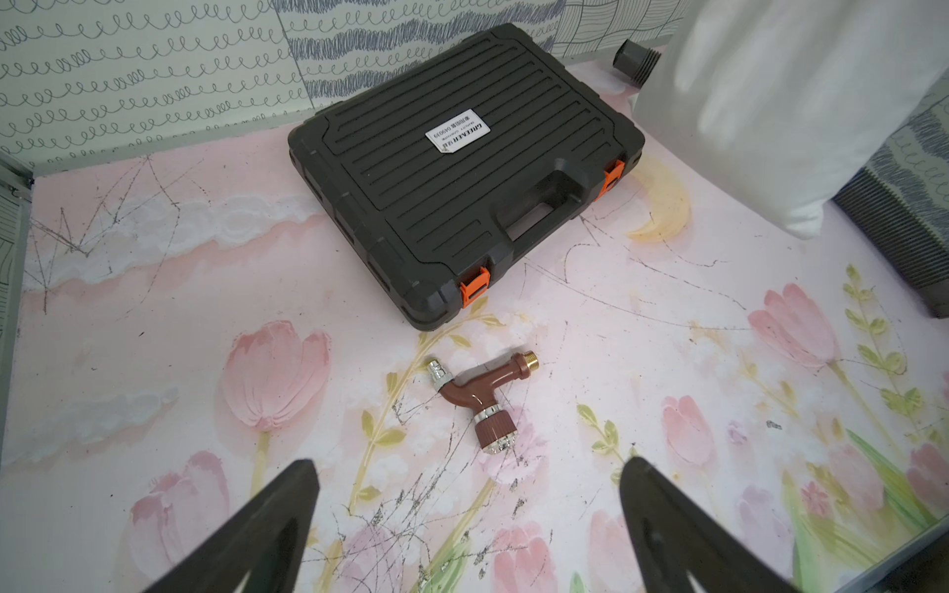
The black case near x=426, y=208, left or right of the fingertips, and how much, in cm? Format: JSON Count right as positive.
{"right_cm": -4.4}
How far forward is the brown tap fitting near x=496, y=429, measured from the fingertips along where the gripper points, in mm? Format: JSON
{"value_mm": 164}
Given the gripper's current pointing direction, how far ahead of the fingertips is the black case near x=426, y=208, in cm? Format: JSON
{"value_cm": 28.8}
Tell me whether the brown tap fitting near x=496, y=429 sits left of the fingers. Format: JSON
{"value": false}
